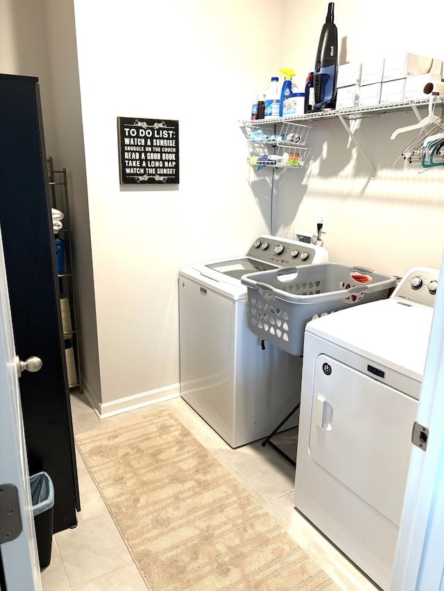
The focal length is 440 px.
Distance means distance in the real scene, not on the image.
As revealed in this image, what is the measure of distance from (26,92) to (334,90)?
4.81 feet

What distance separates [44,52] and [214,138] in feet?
3.91

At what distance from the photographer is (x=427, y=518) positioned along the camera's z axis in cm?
89

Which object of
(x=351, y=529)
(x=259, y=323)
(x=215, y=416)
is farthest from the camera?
(x=215, y=416)

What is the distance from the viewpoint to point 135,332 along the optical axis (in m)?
2.72

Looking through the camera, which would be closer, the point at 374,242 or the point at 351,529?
the point at 351,529

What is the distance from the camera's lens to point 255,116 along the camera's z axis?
272 centimetres

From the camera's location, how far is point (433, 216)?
79.4 inches

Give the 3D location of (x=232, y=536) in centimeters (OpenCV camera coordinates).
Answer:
(4, 102, 185)

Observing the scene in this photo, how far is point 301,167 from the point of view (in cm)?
271

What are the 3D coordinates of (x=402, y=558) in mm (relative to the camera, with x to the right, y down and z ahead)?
(403, 591, 981)

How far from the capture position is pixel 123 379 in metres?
2.74

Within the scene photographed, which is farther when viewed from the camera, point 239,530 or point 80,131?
point 80,131

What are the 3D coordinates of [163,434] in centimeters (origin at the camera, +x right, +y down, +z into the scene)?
(-34, 81, 257)

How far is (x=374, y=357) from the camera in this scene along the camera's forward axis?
1.49 metres

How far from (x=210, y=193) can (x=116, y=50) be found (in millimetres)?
933

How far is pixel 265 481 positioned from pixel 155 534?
598mm

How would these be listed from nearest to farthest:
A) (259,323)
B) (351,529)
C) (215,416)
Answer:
(351,529)
(259,323)
(215,416)

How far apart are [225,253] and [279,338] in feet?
3.55

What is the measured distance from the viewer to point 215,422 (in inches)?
102

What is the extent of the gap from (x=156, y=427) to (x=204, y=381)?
0.40m

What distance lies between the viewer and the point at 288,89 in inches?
98.0

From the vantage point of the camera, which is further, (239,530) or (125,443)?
(125,443)
